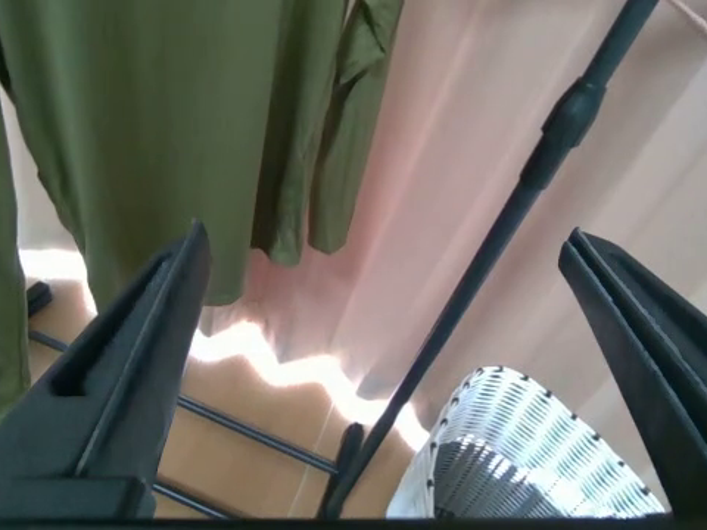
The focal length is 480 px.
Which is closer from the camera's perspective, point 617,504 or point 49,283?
point 617,504

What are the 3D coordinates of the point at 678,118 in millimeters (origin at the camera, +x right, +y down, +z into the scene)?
(413, -187, 601)

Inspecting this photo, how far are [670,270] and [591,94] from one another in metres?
0.498

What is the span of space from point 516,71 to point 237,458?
772 millimetres

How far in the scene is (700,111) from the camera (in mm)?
589

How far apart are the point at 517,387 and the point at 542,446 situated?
94 mm

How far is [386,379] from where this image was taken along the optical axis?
1019mm

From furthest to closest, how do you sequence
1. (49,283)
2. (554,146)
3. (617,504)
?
(49,283)
(617,504)
(554,146)

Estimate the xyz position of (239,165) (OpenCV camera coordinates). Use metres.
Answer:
(-0.125, -0.108, 0.524)

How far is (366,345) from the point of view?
1015mm

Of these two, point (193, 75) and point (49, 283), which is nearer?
point (193, 75)

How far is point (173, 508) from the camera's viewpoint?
2.580 feet

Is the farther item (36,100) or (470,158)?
(470,158)

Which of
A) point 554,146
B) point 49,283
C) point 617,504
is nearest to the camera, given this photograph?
point 554,146

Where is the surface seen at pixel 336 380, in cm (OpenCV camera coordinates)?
(-3.6, 25.0, 103.2)

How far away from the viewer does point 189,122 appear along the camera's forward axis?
473 mm

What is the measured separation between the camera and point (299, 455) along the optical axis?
892mm

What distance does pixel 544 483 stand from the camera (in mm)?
678

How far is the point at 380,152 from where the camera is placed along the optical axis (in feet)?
2.435

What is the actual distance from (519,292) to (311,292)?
0.397 meters

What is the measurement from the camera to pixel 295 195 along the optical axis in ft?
2.001

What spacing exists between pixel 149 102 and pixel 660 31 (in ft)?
1.876

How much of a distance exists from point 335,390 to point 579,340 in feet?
1.623
